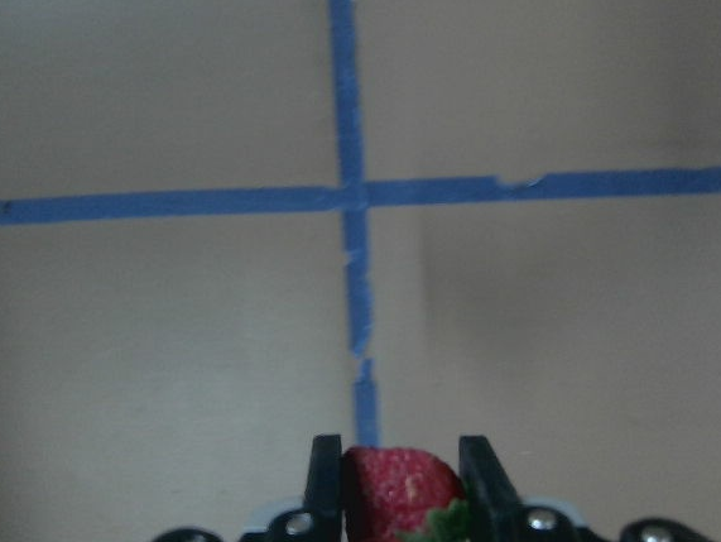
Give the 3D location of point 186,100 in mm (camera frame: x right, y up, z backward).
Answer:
(-66, 64, -219)

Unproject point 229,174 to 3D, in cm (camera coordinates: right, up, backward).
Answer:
(-5.0, 3.6, -22.2)

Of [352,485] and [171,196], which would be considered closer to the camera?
[352,485]

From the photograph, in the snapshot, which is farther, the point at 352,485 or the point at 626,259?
the point at 626,259

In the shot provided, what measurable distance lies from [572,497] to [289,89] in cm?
19.0

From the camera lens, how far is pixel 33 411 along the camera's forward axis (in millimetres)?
240

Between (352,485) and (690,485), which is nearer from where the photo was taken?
(352,485)

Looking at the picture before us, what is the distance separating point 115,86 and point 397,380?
0.510ft

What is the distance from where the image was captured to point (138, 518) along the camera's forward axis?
243mm

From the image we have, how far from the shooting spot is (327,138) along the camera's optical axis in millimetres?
218

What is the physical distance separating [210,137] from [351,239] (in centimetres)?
6.6

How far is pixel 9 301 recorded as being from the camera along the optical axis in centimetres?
23.4

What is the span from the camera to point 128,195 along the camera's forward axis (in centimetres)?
22.5

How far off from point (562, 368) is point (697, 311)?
0.175 feet

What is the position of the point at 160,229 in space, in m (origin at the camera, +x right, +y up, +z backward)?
(-0.077, 0.016, -0.226)

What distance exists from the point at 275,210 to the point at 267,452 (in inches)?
3.81

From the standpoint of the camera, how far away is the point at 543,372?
0.23 m

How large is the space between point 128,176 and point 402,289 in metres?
0.11

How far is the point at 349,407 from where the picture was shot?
231 millimetres

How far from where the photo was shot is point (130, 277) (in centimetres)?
23.0

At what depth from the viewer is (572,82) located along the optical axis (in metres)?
0.21
